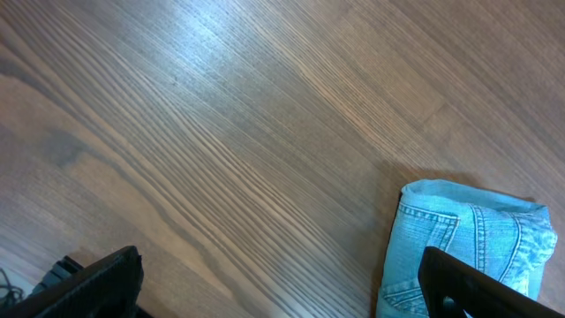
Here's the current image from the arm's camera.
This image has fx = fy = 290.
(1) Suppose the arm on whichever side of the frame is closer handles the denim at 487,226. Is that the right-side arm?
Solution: yes
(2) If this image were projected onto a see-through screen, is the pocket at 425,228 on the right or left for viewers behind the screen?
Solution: left
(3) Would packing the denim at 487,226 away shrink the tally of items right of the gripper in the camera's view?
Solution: yes
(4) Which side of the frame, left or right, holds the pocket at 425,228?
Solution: right
